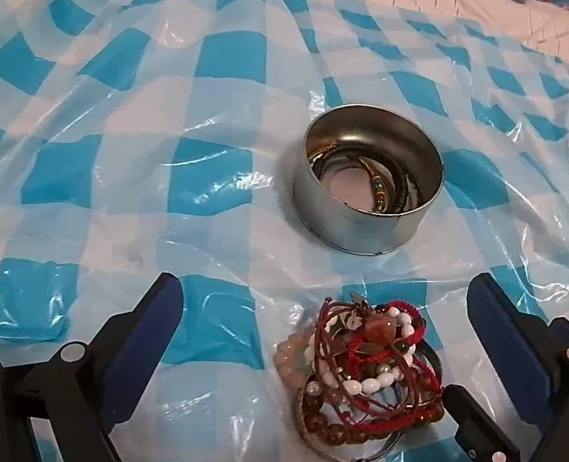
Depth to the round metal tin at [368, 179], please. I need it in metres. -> Looks like 0.27 m.
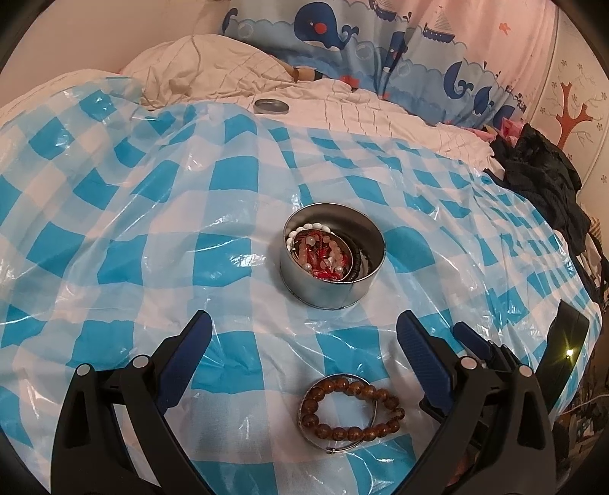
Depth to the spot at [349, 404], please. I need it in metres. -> Looks like 0.15 m.
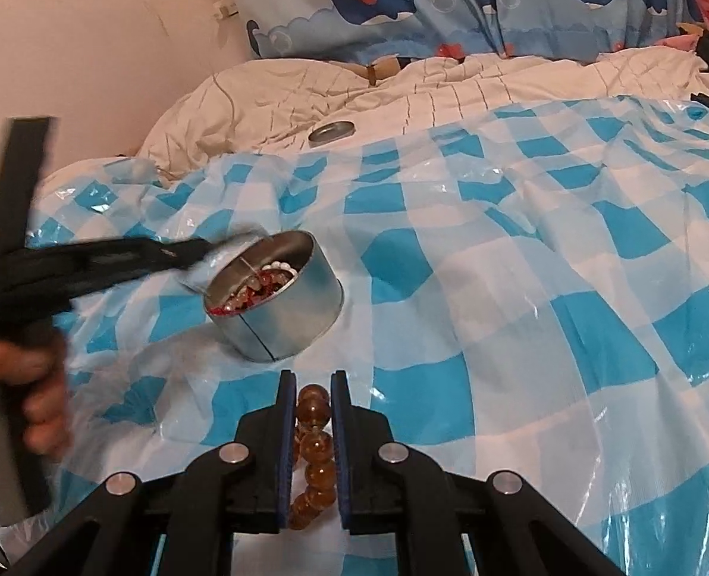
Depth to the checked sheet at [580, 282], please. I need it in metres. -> Looks like 0.17 m.
